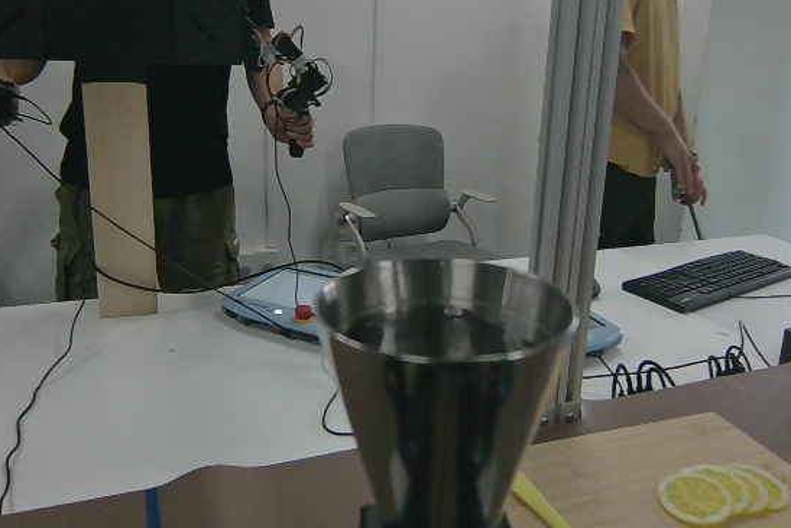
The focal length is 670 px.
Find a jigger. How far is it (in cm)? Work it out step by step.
Location: (475, 384)
Edges: (341, 393), (548, 393)
Apparent size = 548 - 341 = 207 px
Actual size ≈ 6.3 cm
Distance = focal length · actual size / apparent size = 670 · 6.3 / 207 = 20.4 cm
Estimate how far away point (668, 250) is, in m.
1.613
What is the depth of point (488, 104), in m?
2.843
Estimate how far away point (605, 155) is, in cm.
64.6
